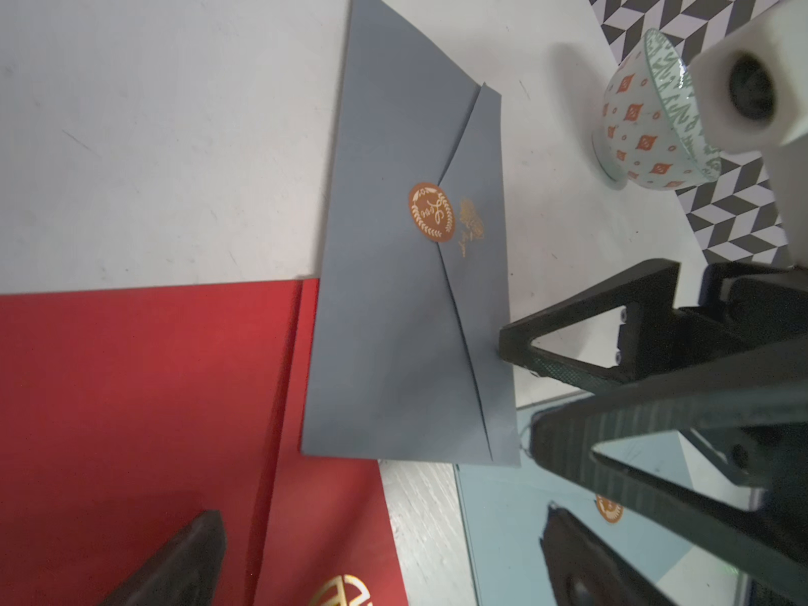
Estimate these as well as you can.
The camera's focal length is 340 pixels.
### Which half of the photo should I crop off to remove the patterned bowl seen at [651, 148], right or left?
right

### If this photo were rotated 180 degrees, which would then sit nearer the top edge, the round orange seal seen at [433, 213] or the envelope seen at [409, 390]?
the envelope

